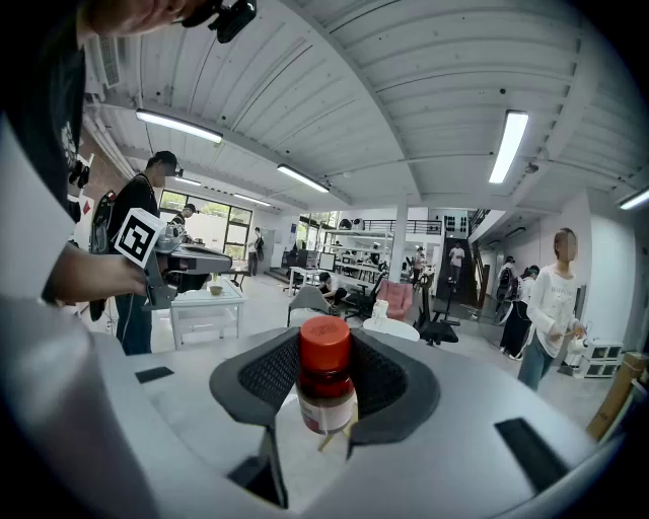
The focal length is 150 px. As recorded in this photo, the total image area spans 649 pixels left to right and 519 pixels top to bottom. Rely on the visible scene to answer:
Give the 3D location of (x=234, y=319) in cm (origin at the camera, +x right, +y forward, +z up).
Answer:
(-76.9, 113.2, -56.1)

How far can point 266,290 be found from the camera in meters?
4.026

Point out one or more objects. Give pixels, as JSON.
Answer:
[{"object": "small bottle", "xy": [327, 391]}]

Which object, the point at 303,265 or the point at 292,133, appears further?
the point at 303,265

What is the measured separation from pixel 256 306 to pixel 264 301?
31.3 centimetres

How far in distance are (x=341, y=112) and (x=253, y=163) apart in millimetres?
2280

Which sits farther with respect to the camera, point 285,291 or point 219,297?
point 285,291

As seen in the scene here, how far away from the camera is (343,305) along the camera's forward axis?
3470mm

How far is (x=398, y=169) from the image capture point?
2.384 m

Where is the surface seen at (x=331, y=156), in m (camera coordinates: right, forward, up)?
(0.100, 2.416, 1.704)

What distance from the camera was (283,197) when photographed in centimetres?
470.3

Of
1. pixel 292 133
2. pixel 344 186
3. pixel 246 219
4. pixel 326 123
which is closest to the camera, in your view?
pixel 326 123

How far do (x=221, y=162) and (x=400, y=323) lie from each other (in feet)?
14.400

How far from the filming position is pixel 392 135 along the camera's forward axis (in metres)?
1.430

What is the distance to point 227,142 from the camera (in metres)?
1.840

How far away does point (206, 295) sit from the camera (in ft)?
3.353

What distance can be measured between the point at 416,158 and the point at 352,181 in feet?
5.635

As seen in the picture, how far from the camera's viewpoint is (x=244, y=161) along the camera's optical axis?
277.1cm
